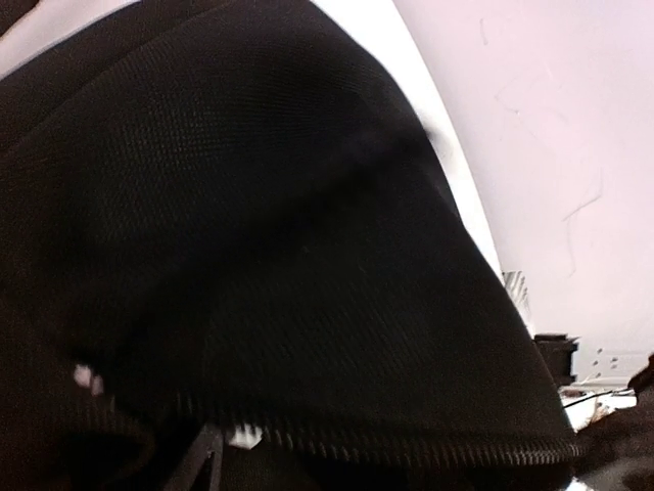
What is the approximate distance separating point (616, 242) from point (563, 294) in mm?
157

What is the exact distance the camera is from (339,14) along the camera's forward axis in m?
0.373

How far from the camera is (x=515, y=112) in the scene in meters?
0.481

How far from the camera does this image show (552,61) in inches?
15.83

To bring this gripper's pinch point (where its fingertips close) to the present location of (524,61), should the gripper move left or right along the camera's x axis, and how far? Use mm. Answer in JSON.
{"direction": "right", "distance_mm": 323}

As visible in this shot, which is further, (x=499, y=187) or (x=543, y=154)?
(x=499, y=187)

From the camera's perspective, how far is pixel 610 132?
0.390 metres

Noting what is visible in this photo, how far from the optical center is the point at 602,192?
44.1cm

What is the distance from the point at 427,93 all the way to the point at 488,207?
0.243m

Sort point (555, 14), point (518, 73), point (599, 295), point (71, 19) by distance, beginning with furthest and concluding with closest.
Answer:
point (599, 295) > point (518, 73) > point (555, 14) > point (71, 19)

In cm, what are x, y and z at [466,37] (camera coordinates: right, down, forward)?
(24.2, -32.9, 46.7)

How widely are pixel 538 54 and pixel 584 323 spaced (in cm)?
52.6

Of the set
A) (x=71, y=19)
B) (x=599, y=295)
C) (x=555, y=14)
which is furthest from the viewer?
(x=599, y=295)

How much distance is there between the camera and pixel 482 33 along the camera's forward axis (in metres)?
0.448

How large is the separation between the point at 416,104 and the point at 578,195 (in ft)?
1.058

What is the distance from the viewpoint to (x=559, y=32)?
37.1 cm

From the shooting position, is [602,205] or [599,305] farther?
[599,305]

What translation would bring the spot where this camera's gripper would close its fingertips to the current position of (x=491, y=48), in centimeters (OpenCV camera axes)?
(27.6, -35.7, 36.0)

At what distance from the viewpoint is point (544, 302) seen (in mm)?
605

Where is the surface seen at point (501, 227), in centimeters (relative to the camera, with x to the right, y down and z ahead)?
(34.5, -2.2, 59.6)

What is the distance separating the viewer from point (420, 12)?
0.486 meters

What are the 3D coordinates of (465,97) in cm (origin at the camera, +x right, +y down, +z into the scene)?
(24.9, -23.9, 52.0)

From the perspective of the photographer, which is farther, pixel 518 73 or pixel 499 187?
pixel 499 187

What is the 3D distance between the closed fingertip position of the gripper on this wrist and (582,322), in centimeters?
73.0

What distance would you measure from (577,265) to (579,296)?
73 mm

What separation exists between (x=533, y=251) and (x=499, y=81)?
31.8cm

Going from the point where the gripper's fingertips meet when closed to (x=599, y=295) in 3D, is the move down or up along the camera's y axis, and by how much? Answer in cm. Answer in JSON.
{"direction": "down", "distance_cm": 5.6}
